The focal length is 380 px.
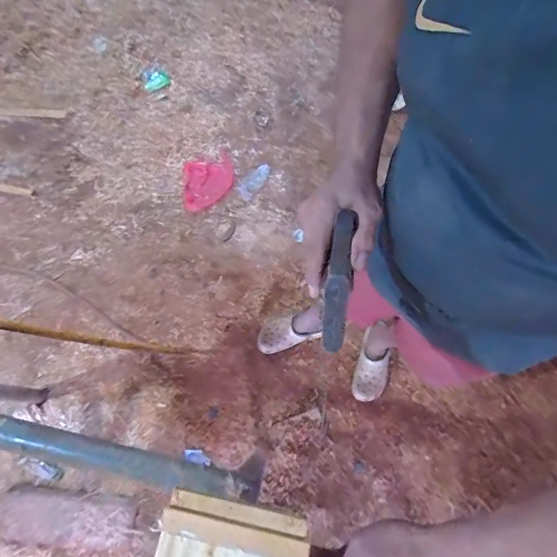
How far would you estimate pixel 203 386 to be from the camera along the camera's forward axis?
1334mm

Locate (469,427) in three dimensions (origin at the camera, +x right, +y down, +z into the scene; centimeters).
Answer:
(63.5, 49.6, 125.5)

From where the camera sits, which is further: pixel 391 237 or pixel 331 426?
pixel 331 426

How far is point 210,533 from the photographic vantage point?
399 millimetres

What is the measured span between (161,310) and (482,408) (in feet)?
3.854

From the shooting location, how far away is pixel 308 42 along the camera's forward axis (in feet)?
5.993

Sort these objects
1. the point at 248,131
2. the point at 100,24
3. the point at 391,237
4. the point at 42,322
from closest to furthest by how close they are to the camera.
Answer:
the point at 391,237 < the point at 42,322 < the point at 248,131 < the point at 100,24

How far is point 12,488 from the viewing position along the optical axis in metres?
1.190

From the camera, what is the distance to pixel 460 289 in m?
0.362

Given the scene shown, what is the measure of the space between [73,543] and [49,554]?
0.072m

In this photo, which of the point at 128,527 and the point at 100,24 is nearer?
the point at 128,527

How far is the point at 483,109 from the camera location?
0.240 meters

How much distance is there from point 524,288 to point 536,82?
154 millimetres

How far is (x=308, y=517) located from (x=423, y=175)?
121.3 centimetres

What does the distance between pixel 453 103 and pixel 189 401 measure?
126.6 cm

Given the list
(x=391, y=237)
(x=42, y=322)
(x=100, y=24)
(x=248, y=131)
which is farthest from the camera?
(x=100, y=24)

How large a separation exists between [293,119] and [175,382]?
1.214 m

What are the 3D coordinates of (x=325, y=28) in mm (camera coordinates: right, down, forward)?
(228, -1216, 1841)

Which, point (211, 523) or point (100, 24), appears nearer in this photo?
point (211, 523)

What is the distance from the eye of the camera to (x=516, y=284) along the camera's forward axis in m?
0.299

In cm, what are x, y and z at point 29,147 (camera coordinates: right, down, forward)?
(-112.7, -59.5, 171.2)

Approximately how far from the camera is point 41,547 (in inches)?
45.04

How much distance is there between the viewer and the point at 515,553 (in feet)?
0.971
